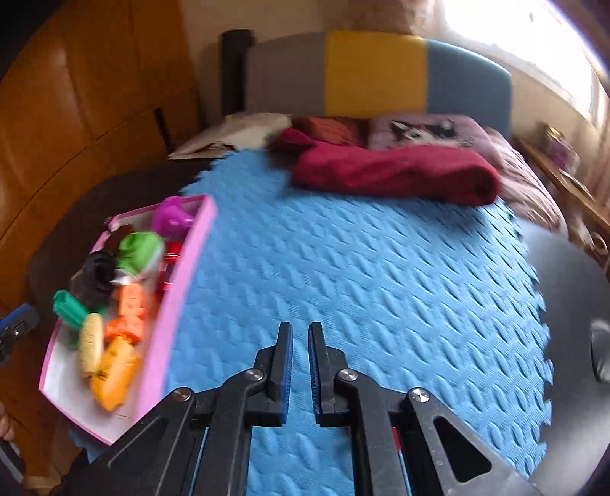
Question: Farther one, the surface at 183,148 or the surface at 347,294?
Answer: surface at 183,148

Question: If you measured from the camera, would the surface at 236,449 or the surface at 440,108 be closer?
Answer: surface at 236,449

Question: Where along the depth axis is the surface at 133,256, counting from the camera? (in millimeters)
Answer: 211

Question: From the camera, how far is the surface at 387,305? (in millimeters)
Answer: 194

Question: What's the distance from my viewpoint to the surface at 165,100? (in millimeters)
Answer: 872

